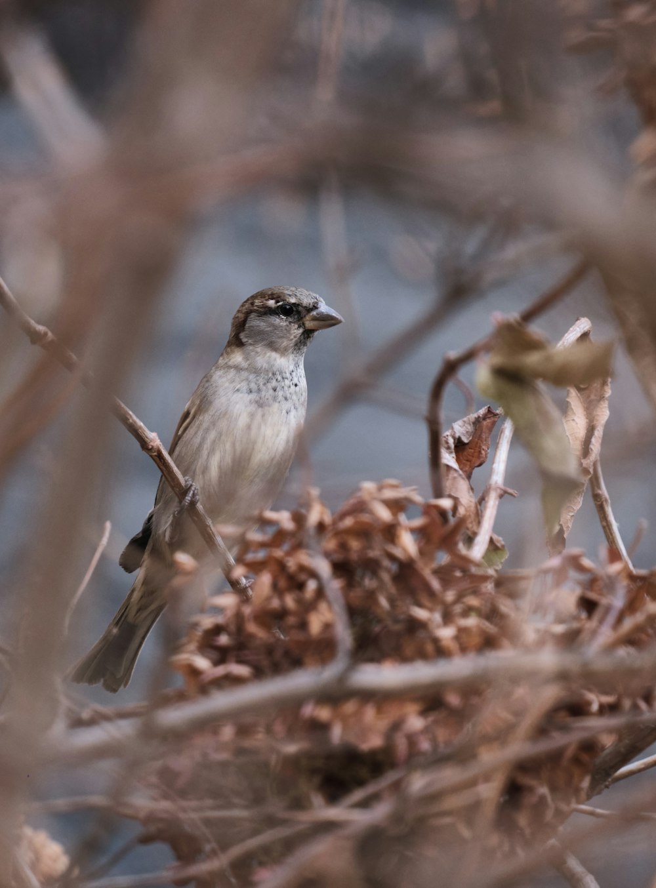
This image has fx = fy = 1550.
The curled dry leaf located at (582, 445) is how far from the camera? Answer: Its depth is about 55.7 centimetres.
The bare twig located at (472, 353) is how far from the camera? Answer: Its depth is about 47.0 centimetres.
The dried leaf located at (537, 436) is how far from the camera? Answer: Its depth is about 48.8 centimetres.
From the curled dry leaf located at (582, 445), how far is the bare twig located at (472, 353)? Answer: Around 10.3 centimetres.
